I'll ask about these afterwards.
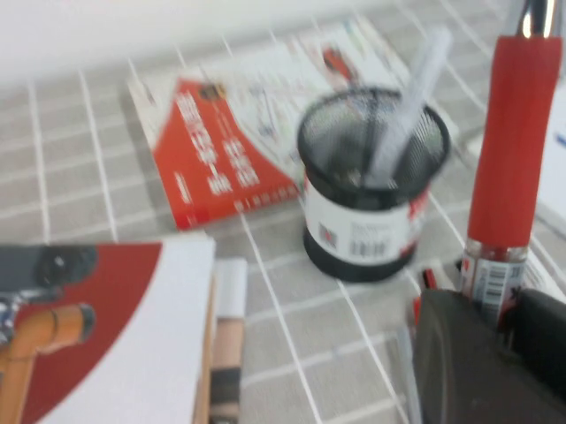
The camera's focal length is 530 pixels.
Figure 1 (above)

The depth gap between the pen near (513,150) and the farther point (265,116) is 36.6 cm.
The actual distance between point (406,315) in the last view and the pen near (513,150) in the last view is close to 27.6 cm.
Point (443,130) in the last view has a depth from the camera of 32.5 cm.
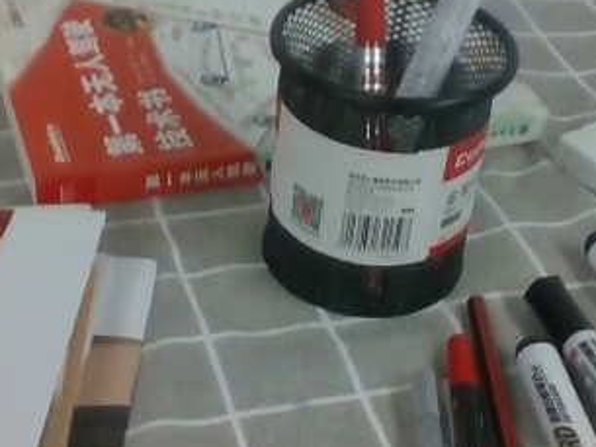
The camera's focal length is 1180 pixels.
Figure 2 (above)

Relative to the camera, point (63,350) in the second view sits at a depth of 40.7 cm.
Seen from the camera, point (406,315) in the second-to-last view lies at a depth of 35.6 cm.
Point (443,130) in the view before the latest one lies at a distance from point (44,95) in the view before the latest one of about 38.1 cm.
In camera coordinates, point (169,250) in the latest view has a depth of 48.2 cm.
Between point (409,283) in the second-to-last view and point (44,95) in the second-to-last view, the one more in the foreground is point (409,283) in the second-to-last view.
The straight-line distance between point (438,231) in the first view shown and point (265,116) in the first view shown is 17.4 cm.
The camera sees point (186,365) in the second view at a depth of 43.0 cm.
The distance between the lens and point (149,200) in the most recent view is 50.8 cm.
